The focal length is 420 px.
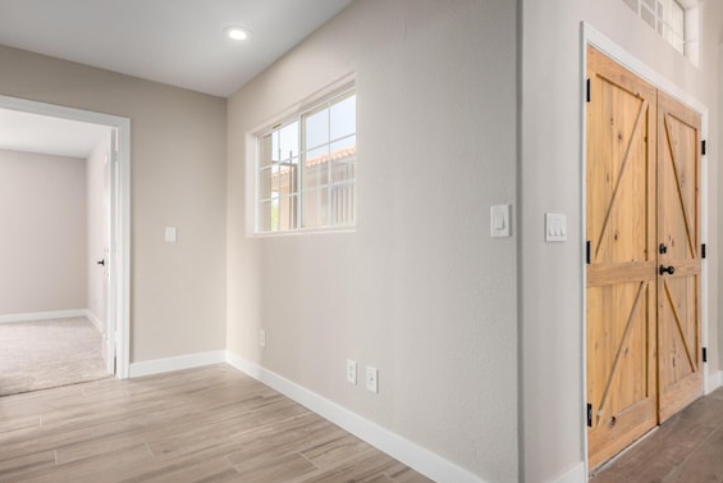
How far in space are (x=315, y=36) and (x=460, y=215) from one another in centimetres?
174

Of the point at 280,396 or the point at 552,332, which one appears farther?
the point at 280,396

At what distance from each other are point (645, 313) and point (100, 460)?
3.02 meters

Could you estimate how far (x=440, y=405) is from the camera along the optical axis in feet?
6.30

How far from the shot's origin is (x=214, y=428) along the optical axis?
2.48 metres

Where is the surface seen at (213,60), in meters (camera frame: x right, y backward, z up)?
(-1.14, -3.17, 1.38)

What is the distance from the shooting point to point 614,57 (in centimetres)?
212

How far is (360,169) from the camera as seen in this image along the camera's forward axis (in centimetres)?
241

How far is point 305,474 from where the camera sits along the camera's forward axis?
1990mm

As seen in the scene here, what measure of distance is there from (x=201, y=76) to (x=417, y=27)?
7.03 feet

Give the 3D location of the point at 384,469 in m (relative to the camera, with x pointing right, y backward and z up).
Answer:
(0.11, -2.04, -1.11)

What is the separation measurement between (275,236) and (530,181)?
202cm

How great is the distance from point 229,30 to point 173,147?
1325 mm

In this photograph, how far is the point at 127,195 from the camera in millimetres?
3375

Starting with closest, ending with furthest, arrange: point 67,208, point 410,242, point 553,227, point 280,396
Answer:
1. point 553,227
2. point 410,242
3. point 280,396
4. point 67,208

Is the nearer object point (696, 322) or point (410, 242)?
point (410, 242)

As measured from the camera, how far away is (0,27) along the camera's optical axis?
2.66 meters

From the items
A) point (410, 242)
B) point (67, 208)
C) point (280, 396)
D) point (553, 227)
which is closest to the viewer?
point (553, 227)

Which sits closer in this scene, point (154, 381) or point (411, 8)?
point (411, 8)

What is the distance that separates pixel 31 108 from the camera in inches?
118

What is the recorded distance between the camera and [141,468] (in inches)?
79.4

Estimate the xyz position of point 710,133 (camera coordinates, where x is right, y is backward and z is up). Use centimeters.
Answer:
(254, -316, 78)

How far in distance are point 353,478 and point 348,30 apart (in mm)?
2443
